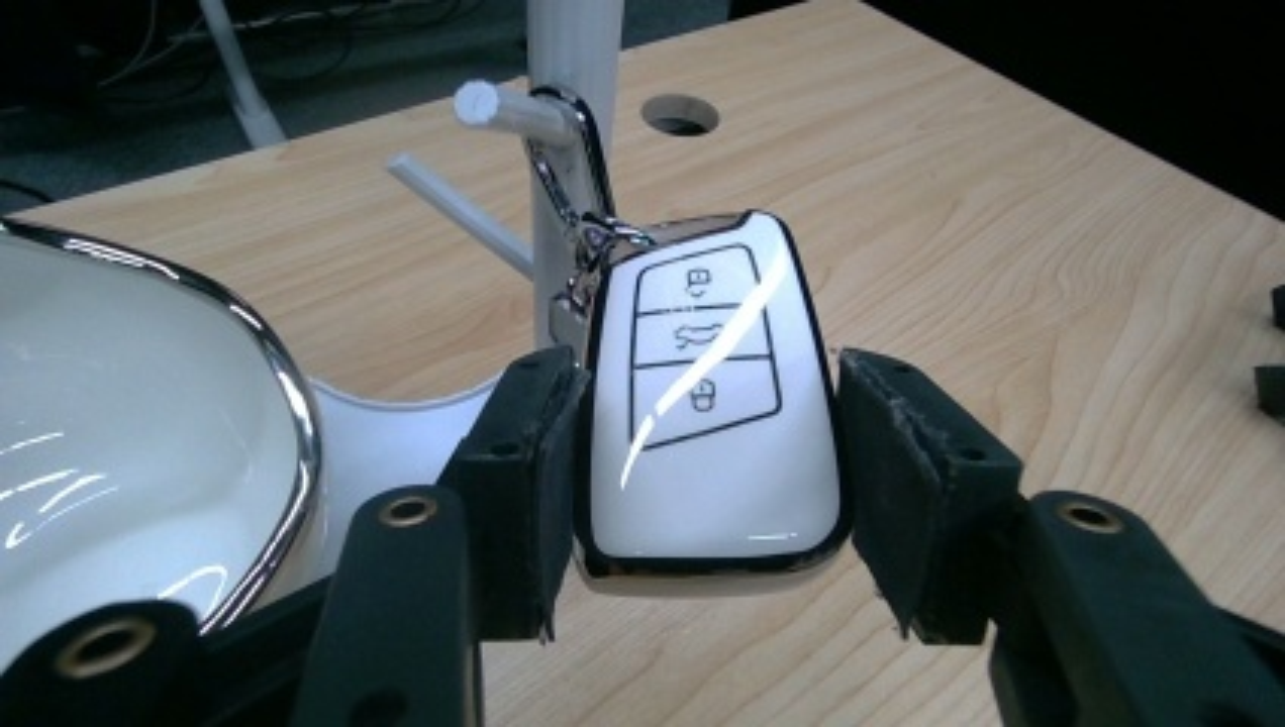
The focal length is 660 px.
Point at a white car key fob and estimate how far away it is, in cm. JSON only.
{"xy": [710, 492], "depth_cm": 8.9}
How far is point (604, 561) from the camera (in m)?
0.086
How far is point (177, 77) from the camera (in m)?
1.546
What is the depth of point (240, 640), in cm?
6.2
